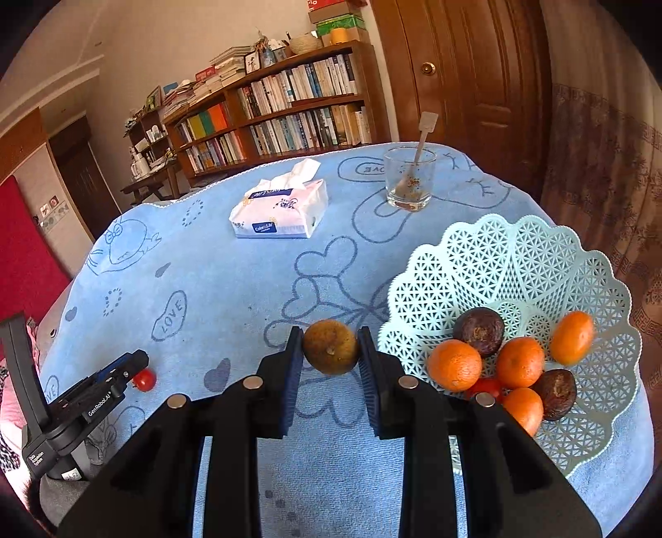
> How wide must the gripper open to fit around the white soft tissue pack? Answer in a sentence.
That'd be about 5.8in.
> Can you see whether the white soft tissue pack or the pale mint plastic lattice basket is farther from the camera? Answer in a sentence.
The white soft tissue pack is the more distant one.
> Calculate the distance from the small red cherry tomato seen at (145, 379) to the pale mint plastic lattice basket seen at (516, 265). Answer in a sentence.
They're about 15.4in apart.
